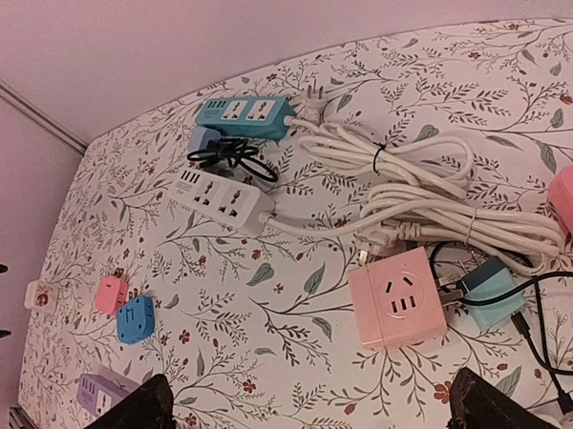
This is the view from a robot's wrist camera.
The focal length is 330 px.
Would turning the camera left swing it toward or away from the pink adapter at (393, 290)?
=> away from
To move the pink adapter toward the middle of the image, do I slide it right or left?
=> left
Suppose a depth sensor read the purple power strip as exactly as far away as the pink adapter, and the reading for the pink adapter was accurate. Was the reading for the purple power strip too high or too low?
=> too low
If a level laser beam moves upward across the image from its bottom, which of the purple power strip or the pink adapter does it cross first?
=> the purple power strip
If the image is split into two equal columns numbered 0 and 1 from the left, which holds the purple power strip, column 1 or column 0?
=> column 0
